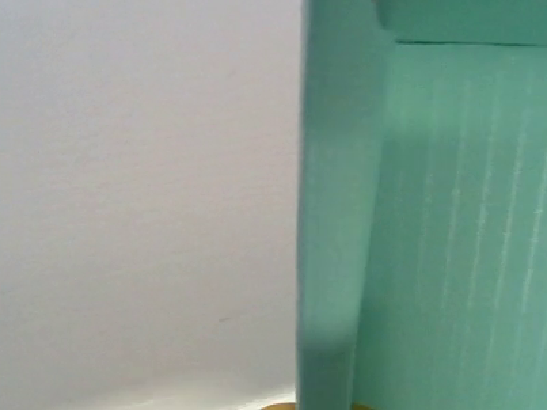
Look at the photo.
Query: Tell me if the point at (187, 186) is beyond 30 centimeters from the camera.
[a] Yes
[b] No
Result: [b] No
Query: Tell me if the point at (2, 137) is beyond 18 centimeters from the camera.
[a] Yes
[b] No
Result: [b] No
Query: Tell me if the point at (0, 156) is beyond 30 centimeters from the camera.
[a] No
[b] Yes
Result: [a] No
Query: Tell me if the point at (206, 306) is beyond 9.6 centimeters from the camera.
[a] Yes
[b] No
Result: [a] Yes
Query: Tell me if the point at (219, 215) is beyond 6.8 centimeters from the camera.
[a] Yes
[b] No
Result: [a] Yes
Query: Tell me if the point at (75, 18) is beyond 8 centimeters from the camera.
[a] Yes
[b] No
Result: [a] Yes
